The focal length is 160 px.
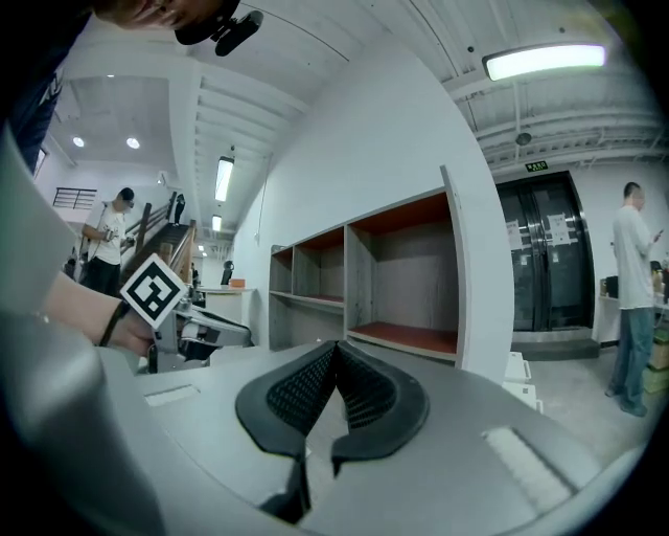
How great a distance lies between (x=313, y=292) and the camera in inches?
26.11

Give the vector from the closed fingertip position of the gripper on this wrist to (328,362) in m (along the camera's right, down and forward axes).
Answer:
(0.002, 0.012, -0.013)

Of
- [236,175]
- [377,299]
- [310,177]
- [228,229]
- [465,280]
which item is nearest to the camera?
[465,280]

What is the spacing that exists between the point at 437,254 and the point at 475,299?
0.434 ft

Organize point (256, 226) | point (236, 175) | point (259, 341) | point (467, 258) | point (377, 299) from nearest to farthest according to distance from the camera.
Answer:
point (467, 258), point (377, 299), point (259, 341), point (256, 226), point (236, 175)

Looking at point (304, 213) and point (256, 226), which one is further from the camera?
point (256, 226)

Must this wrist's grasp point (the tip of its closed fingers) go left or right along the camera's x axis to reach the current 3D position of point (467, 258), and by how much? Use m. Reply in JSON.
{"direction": "right", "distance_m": 0.249}

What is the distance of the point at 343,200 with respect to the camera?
61.7 cm

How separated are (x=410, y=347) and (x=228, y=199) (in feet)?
12.817

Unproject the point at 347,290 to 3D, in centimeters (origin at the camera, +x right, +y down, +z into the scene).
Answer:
(2.7, 6.6, 38.2)

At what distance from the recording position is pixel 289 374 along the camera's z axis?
64 millimetres

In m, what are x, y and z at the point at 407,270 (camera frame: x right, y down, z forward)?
(0.187, 0.018, 0.396)

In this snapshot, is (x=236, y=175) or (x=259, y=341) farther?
(x=236, y=175)

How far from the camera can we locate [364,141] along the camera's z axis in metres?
0.553

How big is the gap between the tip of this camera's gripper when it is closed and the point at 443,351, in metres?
0.226

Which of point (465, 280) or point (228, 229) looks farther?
point (228, 229)

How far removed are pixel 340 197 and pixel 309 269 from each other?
1.089 feet

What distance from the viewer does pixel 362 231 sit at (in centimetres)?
43.6

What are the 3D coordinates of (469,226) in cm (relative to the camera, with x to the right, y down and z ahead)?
(29.3, -8.1, 28.0)

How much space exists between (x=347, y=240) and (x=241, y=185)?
10.136 feet

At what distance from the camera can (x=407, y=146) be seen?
40.6 centimetres

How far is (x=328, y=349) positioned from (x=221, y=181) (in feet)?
8.907

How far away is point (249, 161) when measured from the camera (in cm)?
198.0

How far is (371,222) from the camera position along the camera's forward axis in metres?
0.380

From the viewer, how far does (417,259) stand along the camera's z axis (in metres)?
0.376

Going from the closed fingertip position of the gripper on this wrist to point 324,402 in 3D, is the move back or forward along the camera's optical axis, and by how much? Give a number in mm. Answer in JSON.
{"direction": "back", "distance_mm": 21}

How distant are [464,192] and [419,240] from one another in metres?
0.161
